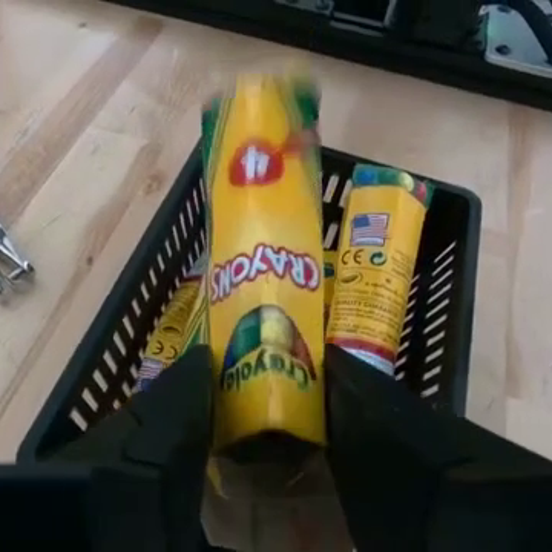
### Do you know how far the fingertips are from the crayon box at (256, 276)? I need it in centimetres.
2.0 centimetres

